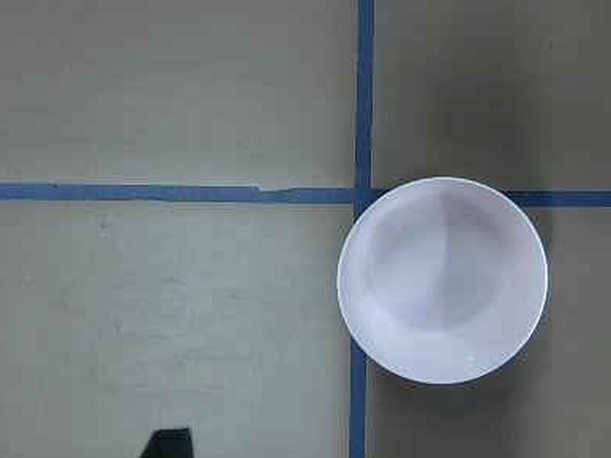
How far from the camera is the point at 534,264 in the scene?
41.7 centimetres

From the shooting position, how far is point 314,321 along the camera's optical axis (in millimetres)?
470

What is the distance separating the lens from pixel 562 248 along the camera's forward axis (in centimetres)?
45.0

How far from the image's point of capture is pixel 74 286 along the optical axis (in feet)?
1.56

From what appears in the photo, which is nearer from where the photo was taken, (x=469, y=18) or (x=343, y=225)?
(x=469, y=18)

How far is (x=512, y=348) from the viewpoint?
1.390ft

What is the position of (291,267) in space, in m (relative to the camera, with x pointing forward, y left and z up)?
(0.463, 0.008, -0.024)

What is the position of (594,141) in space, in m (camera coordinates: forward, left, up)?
(0.434, -0.175, 0.053)

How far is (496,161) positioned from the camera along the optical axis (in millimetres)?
442

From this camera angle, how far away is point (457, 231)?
0.45m

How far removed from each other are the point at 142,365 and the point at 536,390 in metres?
0.25

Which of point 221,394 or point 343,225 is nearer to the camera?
point 343,225

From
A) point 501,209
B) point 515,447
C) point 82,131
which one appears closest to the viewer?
point 501,209

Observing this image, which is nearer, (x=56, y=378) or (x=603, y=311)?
(x=603, y=311)

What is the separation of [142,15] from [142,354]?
210 millimetres

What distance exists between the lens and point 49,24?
43.9cm

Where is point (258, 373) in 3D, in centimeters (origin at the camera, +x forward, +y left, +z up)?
(48.1, 2.9, -9.1)

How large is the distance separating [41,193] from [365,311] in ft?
0.69

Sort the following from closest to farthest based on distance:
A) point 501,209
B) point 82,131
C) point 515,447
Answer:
point 501,209
point 82,131
point 515,447

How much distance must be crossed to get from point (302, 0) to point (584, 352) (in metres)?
0.28

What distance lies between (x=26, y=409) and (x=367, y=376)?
0.719 ft

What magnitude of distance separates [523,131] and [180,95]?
207mm

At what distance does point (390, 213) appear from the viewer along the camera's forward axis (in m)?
0.45
